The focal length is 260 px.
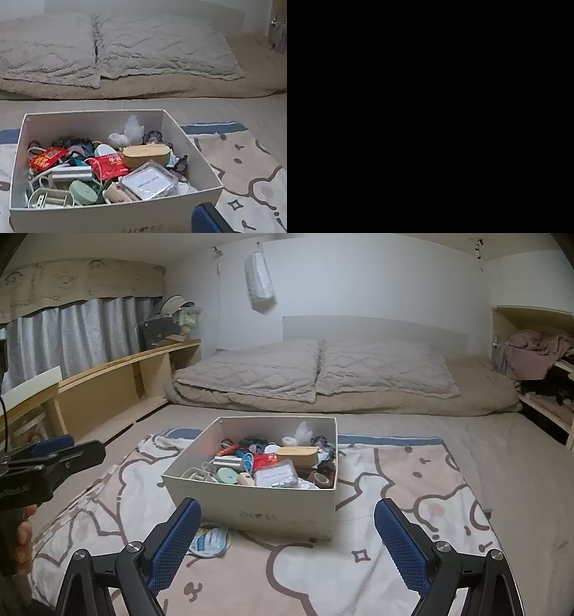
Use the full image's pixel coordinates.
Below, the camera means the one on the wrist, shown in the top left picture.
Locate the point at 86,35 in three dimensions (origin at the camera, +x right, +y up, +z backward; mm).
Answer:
(-221, 333, -989)

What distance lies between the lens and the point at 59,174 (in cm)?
38.6

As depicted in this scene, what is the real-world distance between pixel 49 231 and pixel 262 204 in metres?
0.431

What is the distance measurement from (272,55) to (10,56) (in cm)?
134.7

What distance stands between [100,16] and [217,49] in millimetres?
553

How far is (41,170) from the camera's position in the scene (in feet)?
1.371

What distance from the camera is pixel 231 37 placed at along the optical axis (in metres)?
1.420

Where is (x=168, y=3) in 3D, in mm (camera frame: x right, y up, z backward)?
(156, 593, -1268)

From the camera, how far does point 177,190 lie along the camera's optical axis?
38.3 cm

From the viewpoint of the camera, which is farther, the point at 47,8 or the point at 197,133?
the point at 47,8

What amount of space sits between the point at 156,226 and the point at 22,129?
0.292 meters

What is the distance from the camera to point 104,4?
3.836 ft

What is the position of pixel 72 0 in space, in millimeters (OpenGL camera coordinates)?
(-313, 567, -1114)

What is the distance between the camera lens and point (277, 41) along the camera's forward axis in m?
1.474

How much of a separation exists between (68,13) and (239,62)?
85.9cm

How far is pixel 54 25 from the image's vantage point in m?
0.975

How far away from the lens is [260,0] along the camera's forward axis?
1.438 metres

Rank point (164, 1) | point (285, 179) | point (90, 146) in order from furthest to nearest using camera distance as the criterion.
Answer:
1. point (164, 1)
2. point (285, 179)
3. point (90, 146)

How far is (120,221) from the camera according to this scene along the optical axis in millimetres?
325

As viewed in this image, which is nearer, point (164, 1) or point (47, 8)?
point (47, 8)

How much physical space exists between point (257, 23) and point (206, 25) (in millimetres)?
539

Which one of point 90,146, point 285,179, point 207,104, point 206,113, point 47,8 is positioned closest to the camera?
point 90,146

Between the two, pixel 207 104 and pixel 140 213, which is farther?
pixel 207 104
